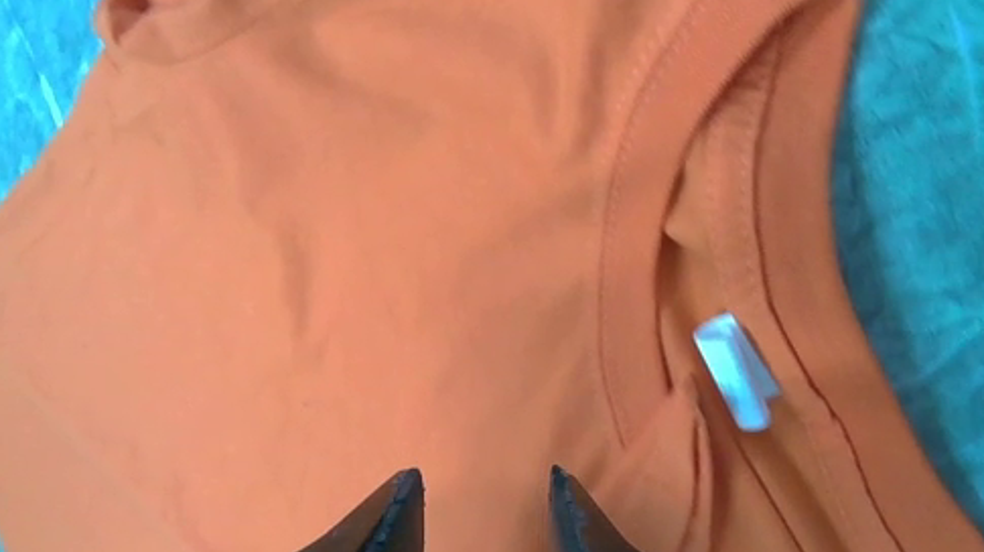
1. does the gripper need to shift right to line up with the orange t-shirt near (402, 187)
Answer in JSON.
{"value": false}
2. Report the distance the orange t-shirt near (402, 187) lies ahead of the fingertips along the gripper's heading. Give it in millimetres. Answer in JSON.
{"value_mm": 140}
